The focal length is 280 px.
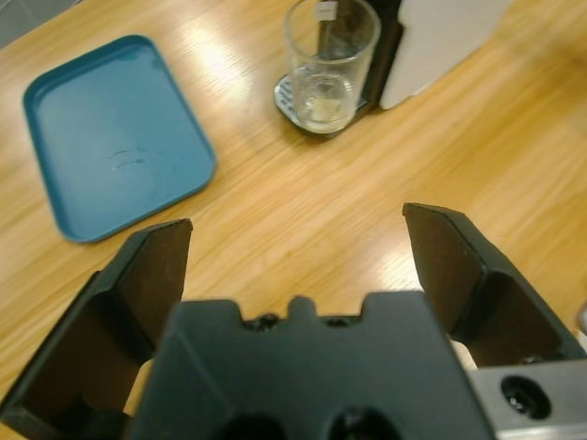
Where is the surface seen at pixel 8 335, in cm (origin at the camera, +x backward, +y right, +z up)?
(-25.0, -26.6, -10.7)

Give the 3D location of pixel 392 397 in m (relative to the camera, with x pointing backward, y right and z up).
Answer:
(-0.039, 0.015, -0.026)

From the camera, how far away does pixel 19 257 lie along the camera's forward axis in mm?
277

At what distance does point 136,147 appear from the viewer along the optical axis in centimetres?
31.6

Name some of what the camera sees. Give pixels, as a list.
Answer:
- glass (331, 63)

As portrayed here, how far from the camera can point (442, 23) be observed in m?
0.250

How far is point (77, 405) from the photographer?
5.9 centimetres

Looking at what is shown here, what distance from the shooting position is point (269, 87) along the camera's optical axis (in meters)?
0.342

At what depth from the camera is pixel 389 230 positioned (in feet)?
0.904

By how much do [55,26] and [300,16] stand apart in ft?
1.253

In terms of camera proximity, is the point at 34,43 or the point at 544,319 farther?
the point at 34,43

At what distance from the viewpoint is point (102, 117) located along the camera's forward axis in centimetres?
33.2

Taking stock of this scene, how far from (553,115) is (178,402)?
444mm

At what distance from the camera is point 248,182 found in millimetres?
299

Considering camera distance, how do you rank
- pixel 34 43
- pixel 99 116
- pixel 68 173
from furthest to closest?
pixel 34 43 → pixel 99 116 → pixel 68 173

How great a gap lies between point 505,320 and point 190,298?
0.807ft

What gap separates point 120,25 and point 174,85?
14.5 centimetres

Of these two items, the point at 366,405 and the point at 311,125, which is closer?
the point at 366,405
